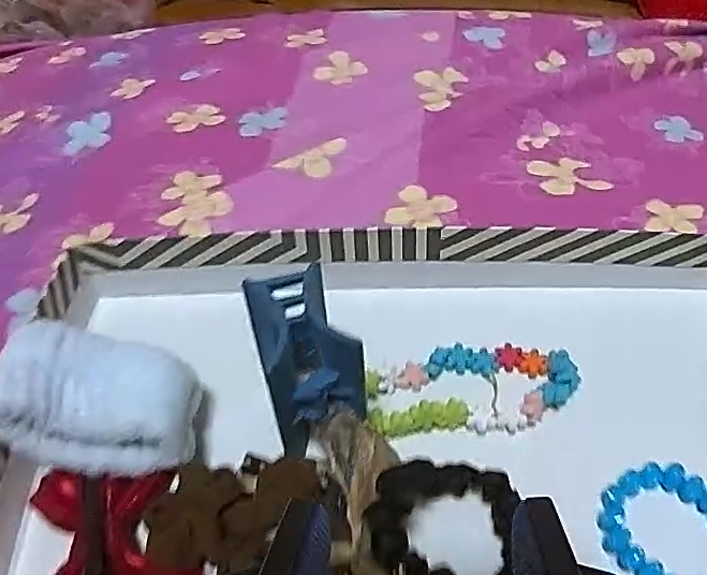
At what distance from the camera does the spot at pixel (306, 27) appear? 58.2 cm.
For this photo, is the spot at pixel (691, 92) or the spot at pixel (120, 284) closer to the camera? The spot at pixel (120, 284).
Quick one: depth of the spot at pixel (510, 115)? 41.6 cm.
Range to the spot at pixel (672, 535)? 21.5 cm.
If I drew a straight line from the spot at pixel (510, 115) to the spot at pixel (79, 424), how long would it be? 32.2 cm.
I'd like the distance from the camera to the spot at pixel (284, 457). 22.2 cm.
i need the depth for the spot at pixel (79, 424) 22.7 cm.
